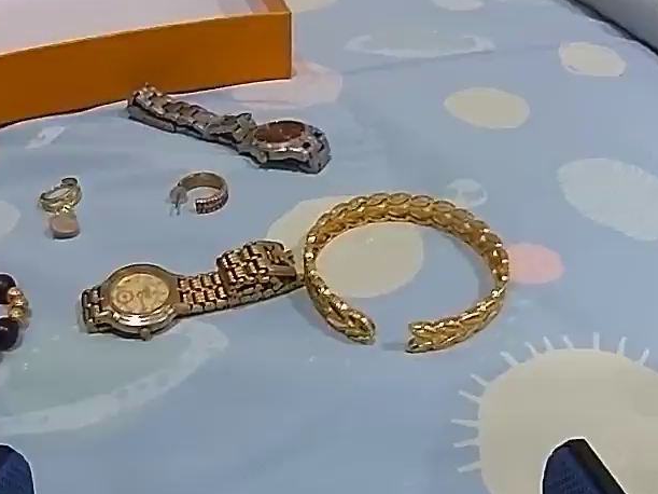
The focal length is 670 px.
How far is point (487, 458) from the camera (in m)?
0.147
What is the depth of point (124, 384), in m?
0.166
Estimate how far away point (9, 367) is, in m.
0.170
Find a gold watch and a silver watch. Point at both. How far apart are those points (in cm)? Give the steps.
Gold watch: pixel (136, 299), depth ≈ 18.1 cm
Silver watch: pixel (268, 142), depth ≈ 23.2 cm
Gap in the image plane ≈ 6.3 cm
Depth gap = 23.2 - 18.1 = 5.1 cm
Total distance = √(gap in the image plane² + depth gap²) = √(6.3² + 5.1²) = 8.1 cm
